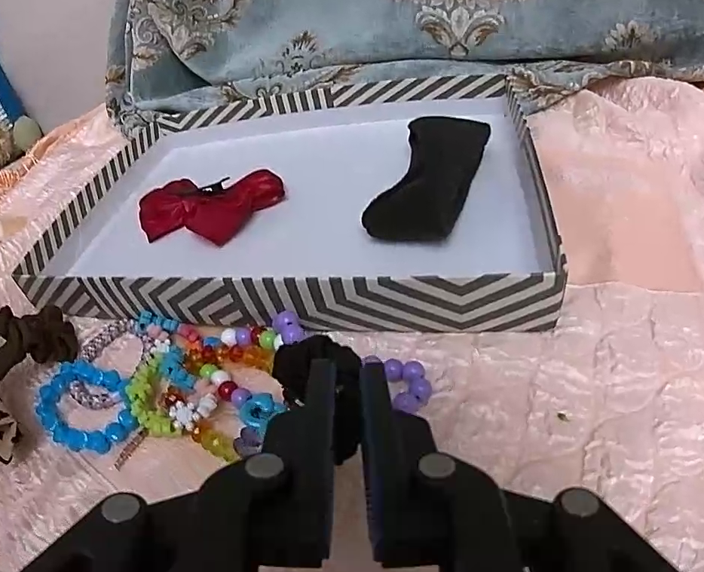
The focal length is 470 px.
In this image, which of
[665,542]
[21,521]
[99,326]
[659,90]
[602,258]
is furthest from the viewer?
[659,90]

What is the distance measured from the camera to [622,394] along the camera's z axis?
160mm

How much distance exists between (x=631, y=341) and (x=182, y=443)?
0.201m

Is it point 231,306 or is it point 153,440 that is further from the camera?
point 231,306

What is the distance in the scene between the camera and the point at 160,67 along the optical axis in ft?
1.627

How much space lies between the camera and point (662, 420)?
5.73 inches

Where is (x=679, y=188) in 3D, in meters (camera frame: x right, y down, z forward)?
(0.219, -0.061, 0.246)

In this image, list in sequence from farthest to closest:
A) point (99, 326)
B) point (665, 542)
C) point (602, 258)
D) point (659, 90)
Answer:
point (659, 90), point (99, 326), point (602, 258), point (665, 542)

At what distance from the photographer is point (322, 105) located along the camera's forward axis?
14.60 inches

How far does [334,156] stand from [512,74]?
0.187 m

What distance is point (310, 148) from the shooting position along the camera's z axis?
36.1 cm

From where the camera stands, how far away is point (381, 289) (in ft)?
0.626

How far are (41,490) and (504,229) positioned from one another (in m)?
0.279

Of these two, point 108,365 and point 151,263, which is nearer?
point 108,365

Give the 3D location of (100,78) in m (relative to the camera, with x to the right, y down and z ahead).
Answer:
(-0.427, -0.346, 0.644)

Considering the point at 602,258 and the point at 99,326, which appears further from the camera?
the point at 99,326

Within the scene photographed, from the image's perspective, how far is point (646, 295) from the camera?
7.58 inches

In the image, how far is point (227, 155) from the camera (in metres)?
0.384

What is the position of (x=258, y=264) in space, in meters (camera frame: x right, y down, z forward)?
(-0.055, -0.012, 0.269)

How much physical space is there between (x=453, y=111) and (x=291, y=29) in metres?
0.224

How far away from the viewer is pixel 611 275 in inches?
8.15

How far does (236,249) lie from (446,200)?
0.134 m
